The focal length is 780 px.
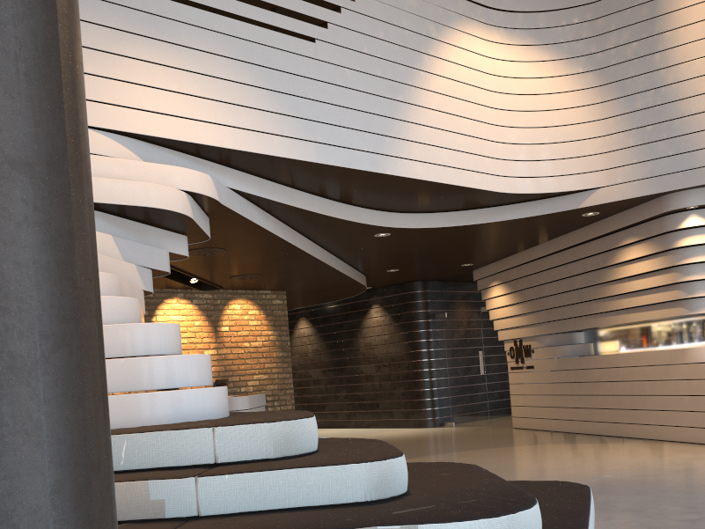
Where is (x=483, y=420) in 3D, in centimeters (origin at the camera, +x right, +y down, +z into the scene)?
(230, 272, 1344)

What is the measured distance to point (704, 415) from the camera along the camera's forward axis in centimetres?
860

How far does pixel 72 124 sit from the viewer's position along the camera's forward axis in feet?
4.63

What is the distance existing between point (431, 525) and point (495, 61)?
6902 millimetres

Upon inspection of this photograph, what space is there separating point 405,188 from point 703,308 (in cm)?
361

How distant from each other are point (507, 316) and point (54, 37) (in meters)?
11.6

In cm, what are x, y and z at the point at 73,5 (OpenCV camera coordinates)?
(-52, -47, 148)

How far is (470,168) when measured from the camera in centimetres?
816

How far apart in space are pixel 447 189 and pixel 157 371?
4898 mm

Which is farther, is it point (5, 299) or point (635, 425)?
point (635, 425)

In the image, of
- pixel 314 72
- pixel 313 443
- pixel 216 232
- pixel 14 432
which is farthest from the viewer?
pixel 216 232

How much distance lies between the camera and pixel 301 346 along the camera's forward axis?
1654 centimetres

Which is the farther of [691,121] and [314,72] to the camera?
[691,121]

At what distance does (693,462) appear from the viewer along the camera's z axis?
7312 mm

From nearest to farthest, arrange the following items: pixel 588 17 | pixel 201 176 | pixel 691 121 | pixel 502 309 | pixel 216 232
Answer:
pixel 201 176 < pixel 216 232 < pixel 691 121 < pixel 588 17 < pixel 502 309

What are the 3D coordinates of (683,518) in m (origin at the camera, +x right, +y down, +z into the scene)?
(2.11, 1.62, 4.87)

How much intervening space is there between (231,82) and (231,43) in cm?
31

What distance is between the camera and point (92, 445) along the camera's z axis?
1.32 meters

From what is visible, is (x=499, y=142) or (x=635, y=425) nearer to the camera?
(x=499, y=142)

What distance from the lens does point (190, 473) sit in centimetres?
309

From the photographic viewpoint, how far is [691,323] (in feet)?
30.4

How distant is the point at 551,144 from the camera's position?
8.78m

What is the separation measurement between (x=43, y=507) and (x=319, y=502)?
1932 millimetres
